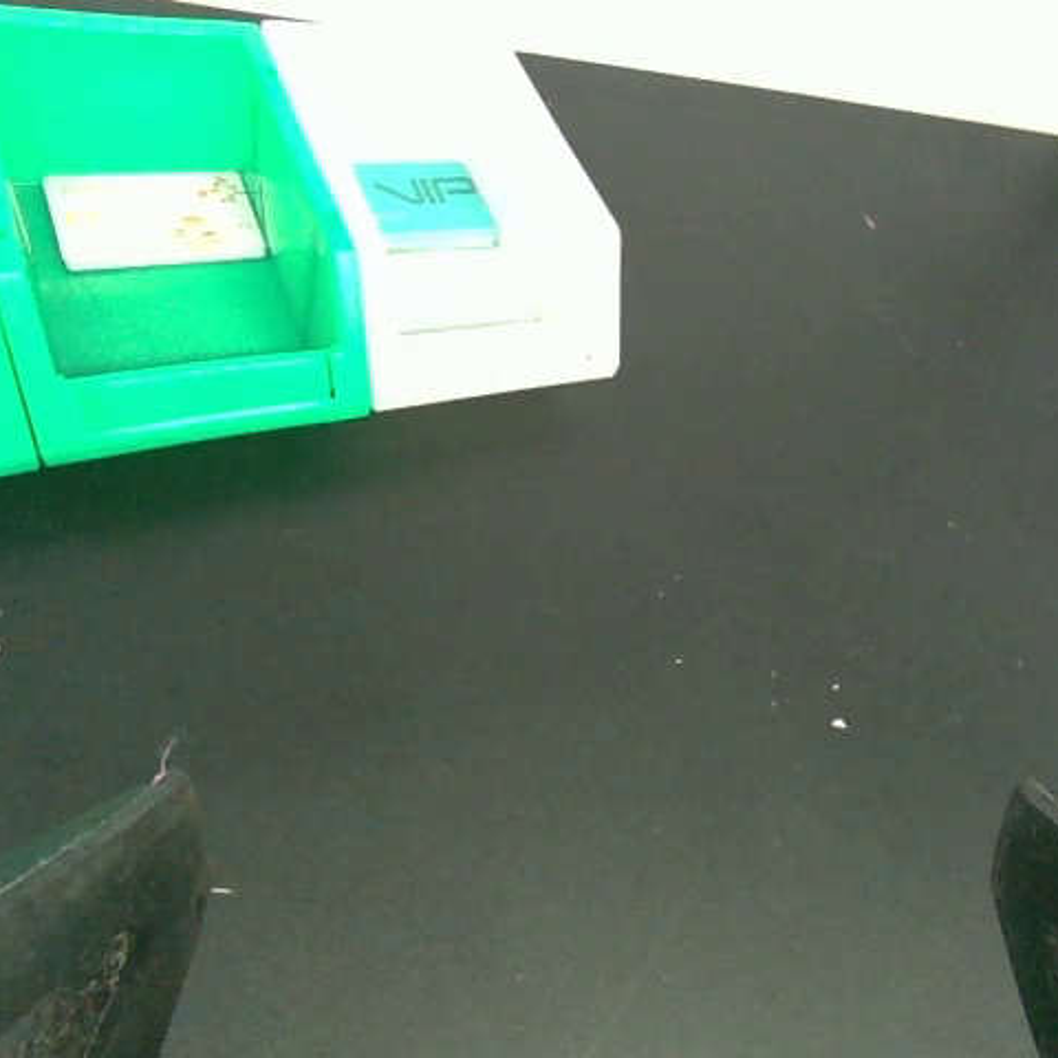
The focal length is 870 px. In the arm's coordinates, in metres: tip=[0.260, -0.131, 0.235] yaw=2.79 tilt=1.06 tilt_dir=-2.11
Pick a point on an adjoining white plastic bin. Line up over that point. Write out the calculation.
Adjoining white plastic bin: at (479, 309)
Spot straight below the gripper: (371, 1007)
Error right in the image ≈ 0.005 m
Error up in the image ≈ 0.313 m
Image right, in the arm's axes = (cos(yaw), sin(yaw)) = (cos(2.79), sin(2.79)) = (-0.939, 0.344)
Image up, in the arm's axes = (-sin(yaw), cos(yaw)) = (-0.344, -0.939)
Move = error right × image right + error up × image up = 0.005 × (-0.939, 0.344) + 0.313 × (-0.344, -0.939) = (-0.112, -0.292) m
Target = tip + move = (0.260, -0.131) + (-0.112, -0.292) = (0.148, -0.423) m
Length of the move = √((-0.112)² + (-0.292)²) = 0.313 m
Already lined up (within 0.02 m)? 0.313 ≥ 0.02, so no
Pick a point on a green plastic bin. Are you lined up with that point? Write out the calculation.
Green plastic bin: at (126, 329)
Spot straight below the gripper: (371, 1007)
Error right in the image ≈ -0.144 m
Error up in the image ≈ 0.250 m
Image right, in the arm's axes = (cos(yaw), sin(yaw)) = (cos(2.79), sin(2.79)) = (-0.939, 0.344)
Image up, in the arm's axes = (-sin(yaw), cos(yaw)) = (-0.344, -0.939)
Move = error right × image right + error up × image up = -0.144 × (-0.939, 0.344) + 0.250 × (-0.344, -0.939) = (0.049, -0.284) m
Target = tip + move = (0.260, -0.131) + (0.049, -0.284) = (0.309, -0.415) m
Length of the move = √(0.049² + (-0.284)²) = 0.288 m
Lined up (within 0.02 m)? 0.288 ≥ 0.02, so no
